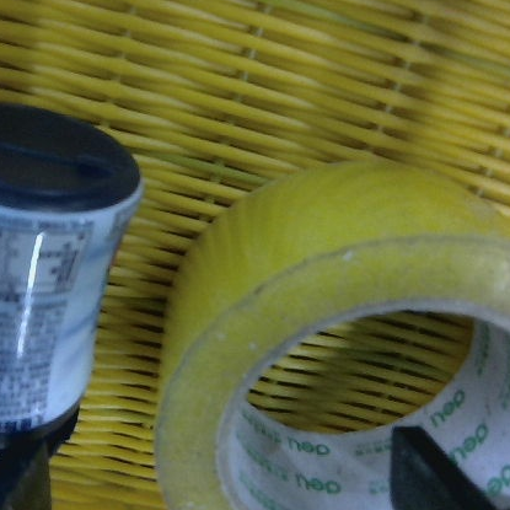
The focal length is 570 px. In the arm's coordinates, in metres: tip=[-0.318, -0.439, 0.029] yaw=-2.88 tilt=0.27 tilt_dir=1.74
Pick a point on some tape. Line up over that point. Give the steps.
Tape: pixel (337, 242)
Going straight down, the gripper lands at: (215, 445)
Gap right in the picture ≈ 0.023 m
Gap up in the picture ≈ 0.069 m
Picture right, in the arm's axes = (cos(yaw), sin(yaw)) = (cos(-2.88), sin(-2.88)) = (-0.966, -0.259)
Picture up, in the arm's axes = (-sin(yaw), cos(yaw)) = (0.259, -0.966)
Move = gap right × picture right + gap up × picture up = 0.023 × (-0.966, -0.259) + 0.069 × (0.259, -0.966) = (-0.004, -0.073) m
Target = tip + move = (-0.318, -0.439) + (-0.004, -0.073) = (-0.322, -0.512) m
Length of the move = √((-0.004)² + (-0.073)²) = 0.073 m
Lined up before the move (within 0.02 m)? 0.073 ≥ 0.02, so no
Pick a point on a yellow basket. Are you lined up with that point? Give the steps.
Yellow basket: pixel (245, 64)
Going straight down, the gripper lands at: (215, 445)
Gap right in the picture ≈ 0.008 m
Gap up in the picture ≈ 0.102 m
Picture right, in the arm's axes = (cos(yaw), sin(yaw)) = (cos(-2.88), sin(-2.88)) = (-0.966, -0.259)
Picture up, in the arm's axes = (-sin(yaw), cos(yaw)) = (0.259, -0.966)
Move = gap right × picture right + gap up × picture up = 0.008 × (-0.966, -0.259) + 0.102 × (0.259, -0.966) = (0.019, -0.101) m
Target = tip + move = (-0.318, -0.439) + (0.019, -0.101) = (-0.299, -0.540) m
Length of the move = √(0.019² + (-0.101)²) = 0.103 m
Lined up (within 0.02 m)? 0.103 ≥ 0.02, so no
